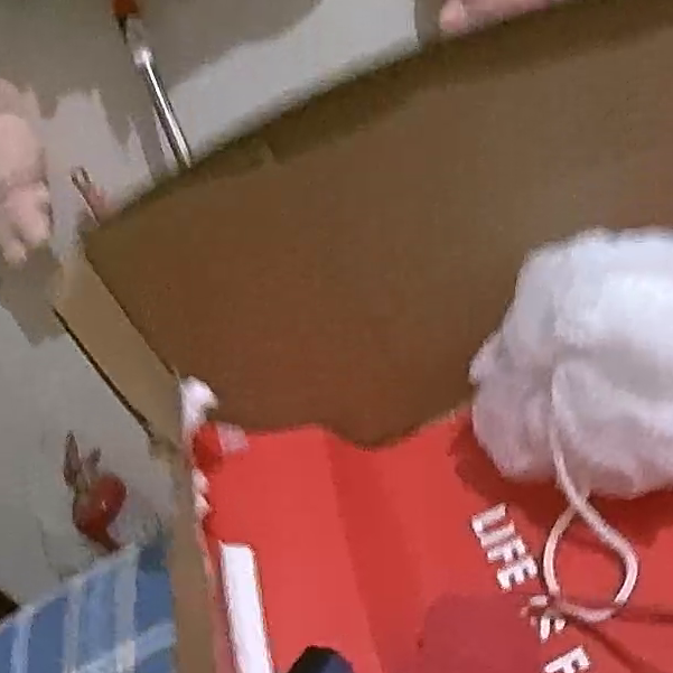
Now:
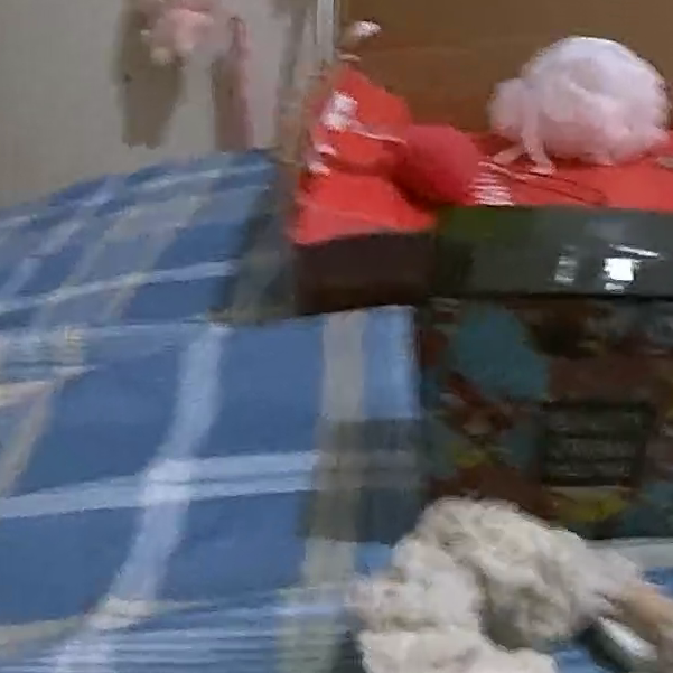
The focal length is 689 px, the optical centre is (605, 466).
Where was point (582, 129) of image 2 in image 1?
[660, 473]
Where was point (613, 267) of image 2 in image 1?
out of view
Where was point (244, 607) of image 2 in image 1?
out of view
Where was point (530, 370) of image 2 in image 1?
out of view
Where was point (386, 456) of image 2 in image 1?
out of view
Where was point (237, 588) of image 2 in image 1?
out of view
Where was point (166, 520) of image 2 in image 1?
out of view
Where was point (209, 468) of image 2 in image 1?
out of view
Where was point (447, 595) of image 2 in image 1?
out of view
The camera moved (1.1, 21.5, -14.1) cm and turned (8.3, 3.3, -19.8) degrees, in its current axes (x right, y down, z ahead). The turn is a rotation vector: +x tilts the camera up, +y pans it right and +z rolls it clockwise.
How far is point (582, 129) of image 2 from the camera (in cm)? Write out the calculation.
In image 1: (660, 473)
Lens distortion: too large to triangulate
Estimated depth ≈ 33.8 cm
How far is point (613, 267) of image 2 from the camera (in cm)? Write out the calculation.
In image 1: out of view, so can't triangulate
Estimated depth ≈ 11.9 cm
